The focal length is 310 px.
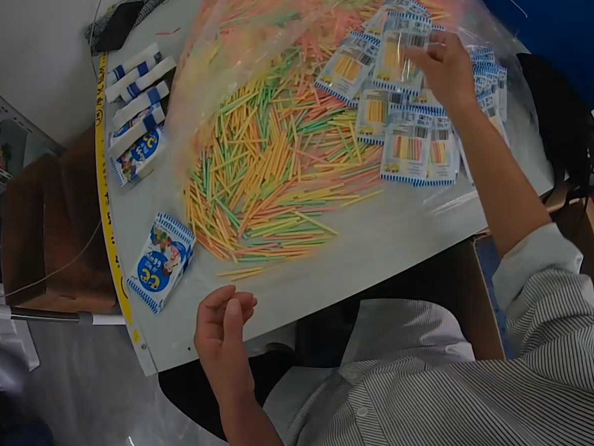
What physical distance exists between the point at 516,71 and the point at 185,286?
610 millimetres

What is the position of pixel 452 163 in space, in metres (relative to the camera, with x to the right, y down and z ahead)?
(0.216, -0.084, 0.389)

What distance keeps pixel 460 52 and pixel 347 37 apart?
19.0 cm

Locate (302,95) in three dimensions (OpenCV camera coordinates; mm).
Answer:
(4, -191, 437)

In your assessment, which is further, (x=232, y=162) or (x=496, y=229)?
(x=232, y=162)

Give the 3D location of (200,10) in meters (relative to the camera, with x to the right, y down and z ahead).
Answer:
(-0.192, -0.378, 0.443)

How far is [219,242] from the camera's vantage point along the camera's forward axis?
1.287 ft

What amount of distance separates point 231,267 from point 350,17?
41.3 centimetres

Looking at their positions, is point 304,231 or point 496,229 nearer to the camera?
point 496,229

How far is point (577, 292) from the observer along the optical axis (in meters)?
0.175

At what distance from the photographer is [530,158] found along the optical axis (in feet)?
1.307

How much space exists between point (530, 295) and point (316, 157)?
31.2 centimetres

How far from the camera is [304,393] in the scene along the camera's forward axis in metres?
0.459

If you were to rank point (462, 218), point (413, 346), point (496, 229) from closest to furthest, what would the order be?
point (496, 229) < point (462, 218) < point (413, 346)

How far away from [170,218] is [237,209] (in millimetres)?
97

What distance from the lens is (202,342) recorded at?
0.914 feet

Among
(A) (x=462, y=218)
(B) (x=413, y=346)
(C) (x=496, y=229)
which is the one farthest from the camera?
(B) (x=413, y=346)

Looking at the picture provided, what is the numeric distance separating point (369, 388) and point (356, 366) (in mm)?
94

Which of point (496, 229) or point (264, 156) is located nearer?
point (496, 229)

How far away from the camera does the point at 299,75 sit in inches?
16.98

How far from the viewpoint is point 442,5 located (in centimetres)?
37.6

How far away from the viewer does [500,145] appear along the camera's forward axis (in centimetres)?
26.1

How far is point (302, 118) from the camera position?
17.00 inches
